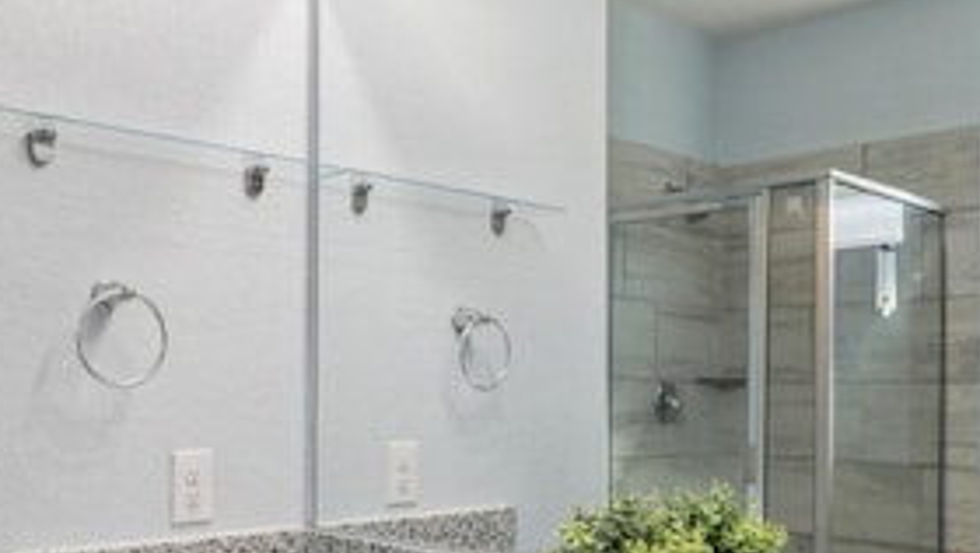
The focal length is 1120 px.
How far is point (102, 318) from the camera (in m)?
1.76
